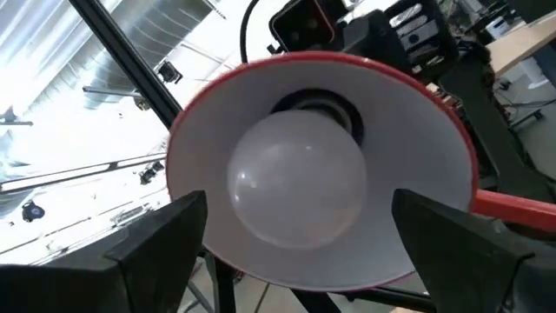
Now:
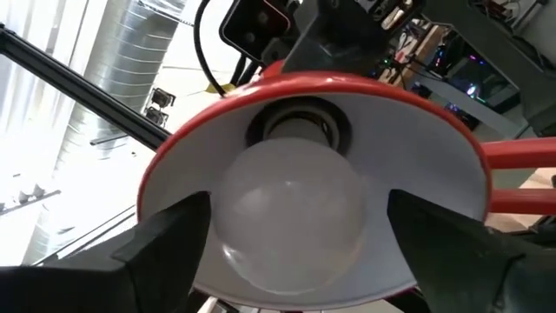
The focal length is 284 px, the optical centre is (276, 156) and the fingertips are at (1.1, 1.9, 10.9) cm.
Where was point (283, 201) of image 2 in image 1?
[297, 160]
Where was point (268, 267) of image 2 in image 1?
[269, 215]
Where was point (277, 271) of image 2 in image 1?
[275, 221]
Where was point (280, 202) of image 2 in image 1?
[294, 160]
